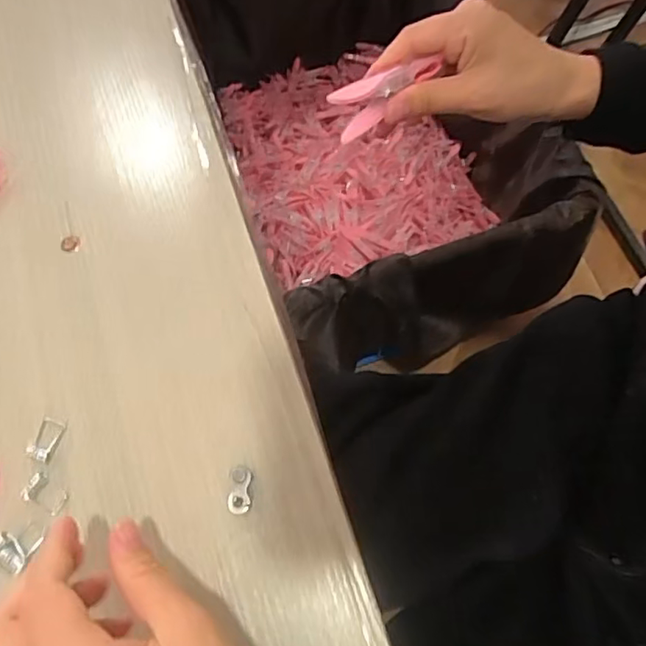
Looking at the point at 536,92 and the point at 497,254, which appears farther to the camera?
the point at 497,254

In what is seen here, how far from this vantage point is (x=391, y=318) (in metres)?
0.78

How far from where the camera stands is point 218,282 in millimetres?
348

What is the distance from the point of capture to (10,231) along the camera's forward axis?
1.204 ft

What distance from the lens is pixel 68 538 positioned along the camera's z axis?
24.4cm

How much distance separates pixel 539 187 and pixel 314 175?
1.234 feet

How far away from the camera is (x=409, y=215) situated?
3.120ft

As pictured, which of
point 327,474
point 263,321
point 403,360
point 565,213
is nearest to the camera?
point 327,474

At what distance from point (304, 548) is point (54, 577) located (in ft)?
0.38

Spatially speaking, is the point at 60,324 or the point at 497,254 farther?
the point at 497,254

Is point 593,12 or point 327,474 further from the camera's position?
point 593,12

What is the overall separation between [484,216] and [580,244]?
0.26 meters

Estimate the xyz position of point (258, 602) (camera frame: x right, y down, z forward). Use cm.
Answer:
(-3.2, 13.8, 28.3)

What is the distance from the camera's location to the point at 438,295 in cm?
79.4

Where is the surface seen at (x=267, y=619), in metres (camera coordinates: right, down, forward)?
(-0.027, 0.145, 0.280)

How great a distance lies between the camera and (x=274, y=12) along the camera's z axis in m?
1.05

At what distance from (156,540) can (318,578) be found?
0.280 ft

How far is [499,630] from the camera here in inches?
19.13

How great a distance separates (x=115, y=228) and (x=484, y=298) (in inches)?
24.61

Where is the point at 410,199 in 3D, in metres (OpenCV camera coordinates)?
(0.148, -0.209, 0.975)

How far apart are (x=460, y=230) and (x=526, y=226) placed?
0.936ft

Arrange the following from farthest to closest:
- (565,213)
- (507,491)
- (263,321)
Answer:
(565,213), (507,491), (263,321)

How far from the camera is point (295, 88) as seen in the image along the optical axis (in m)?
1.18
